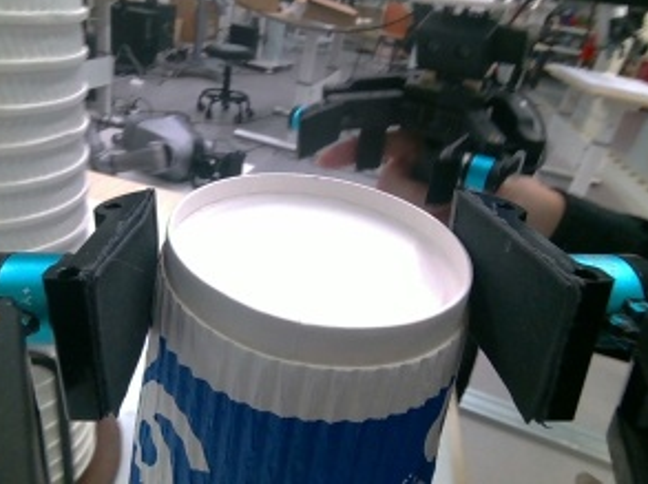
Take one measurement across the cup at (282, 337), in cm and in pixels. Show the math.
Actual size ≈ 5.3 cm
Edges: (155, 319), (457, 362)
Size in the image = sqrt((457 - 155)^2 + (362 - 319)^2) = 305 px
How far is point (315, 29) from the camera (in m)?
2.422
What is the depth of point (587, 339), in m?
0.068
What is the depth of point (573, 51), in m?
3.402
